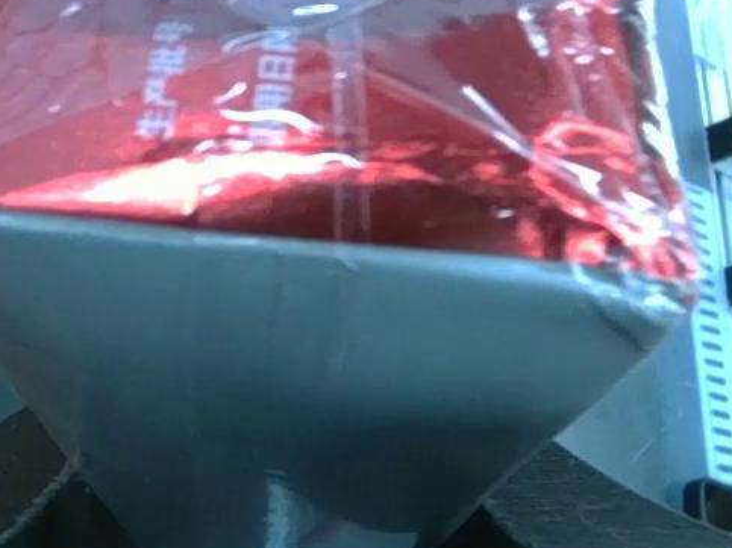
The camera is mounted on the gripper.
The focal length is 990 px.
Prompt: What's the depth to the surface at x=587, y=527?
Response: About 2.9 in.

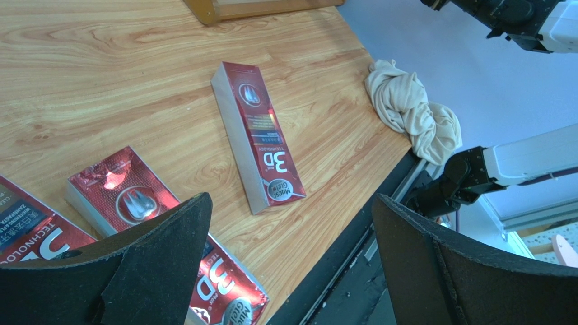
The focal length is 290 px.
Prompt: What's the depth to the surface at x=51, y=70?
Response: About 11.3 in.

